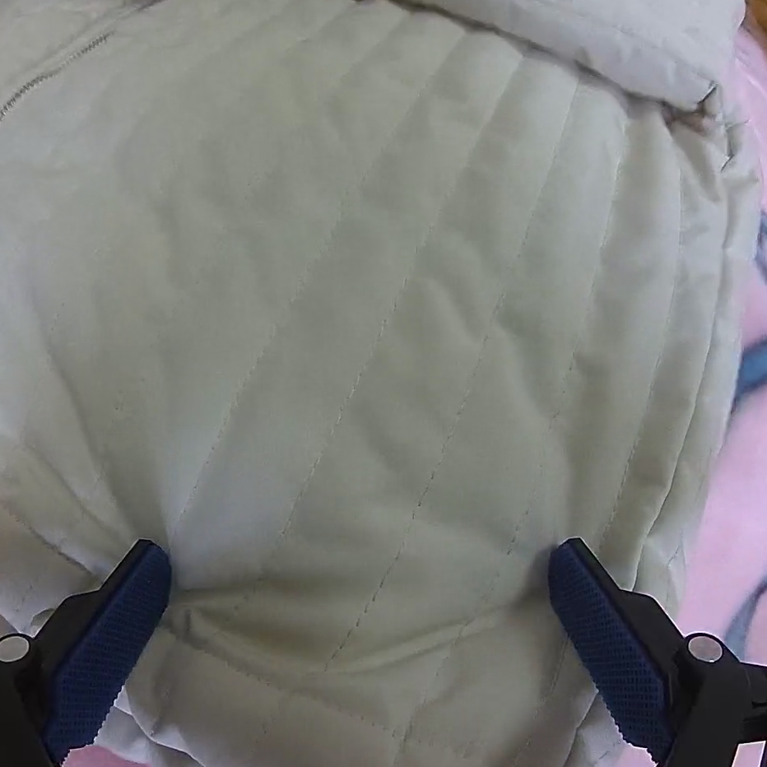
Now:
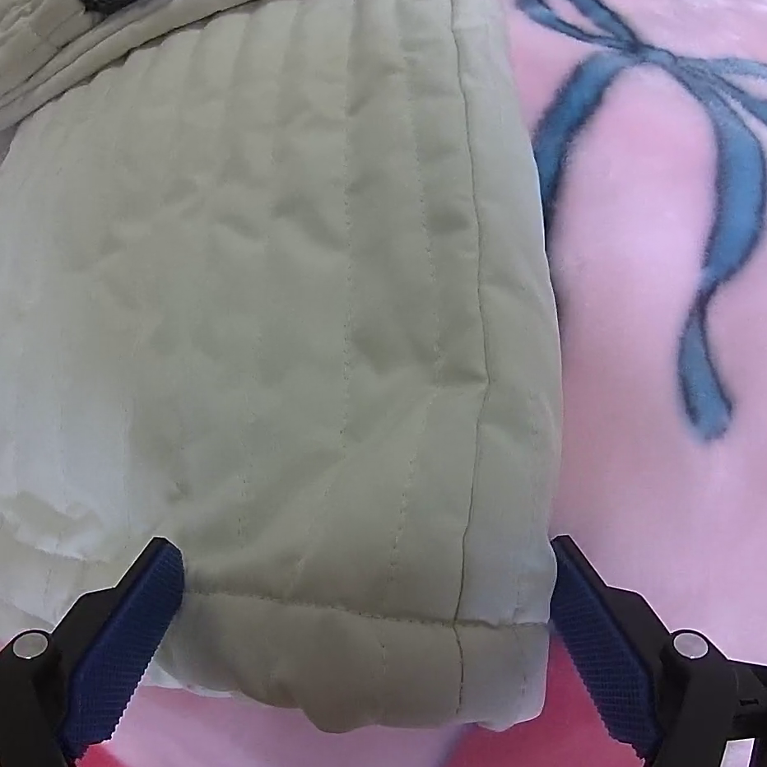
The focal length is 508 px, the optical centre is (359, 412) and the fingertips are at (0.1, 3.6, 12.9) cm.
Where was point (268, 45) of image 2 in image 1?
[545, 110]
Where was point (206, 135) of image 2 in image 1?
[448, 158]
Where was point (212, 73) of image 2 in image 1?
[474, 95]
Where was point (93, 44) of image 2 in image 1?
out of view
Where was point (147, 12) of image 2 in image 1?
out of view
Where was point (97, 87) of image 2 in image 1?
[318, 4]
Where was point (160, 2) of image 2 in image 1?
out of view
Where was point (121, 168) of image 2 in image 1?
[324, 114]
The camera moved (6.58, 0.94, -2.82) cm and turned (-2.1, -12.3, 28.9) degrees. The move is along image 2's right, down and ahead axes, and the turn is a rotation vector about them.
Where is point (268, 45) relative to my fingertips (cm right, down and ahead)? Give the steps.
Same point in image 1: (545, 110)
Lens distortion: too large to triangulate
Estimated depth ≈ 15.0 cm
Right of the camera ≈ -3.4 cm
Down from the camera ≈ -13.7 cm
From the fingertips = (right, down, depth) − fingertips = (-3.4, -13.7, 15.0) − (0.1, 3.6, 12.9) = (-3.5, -17.3, 2.1) cm
Between the fingers? no
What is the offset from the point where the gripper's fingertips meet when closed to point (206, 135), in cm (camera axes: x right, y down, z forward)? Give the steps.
Same point in image 1: (448, 158)
Lens distortion: too large to triangulate
Estimated depth ≈ 14.9 cm
Right of the camera ≈ -5.2 cm
Down from the camera ≈ -9.5 cm
From the fingertips = (right, down, depth) − fingertips = (-5.2, -9.5, 14.9) − (0.1, 3.6, 12.9) = (-5.3, -13.1, 2.0) cm
Between the fingers? no
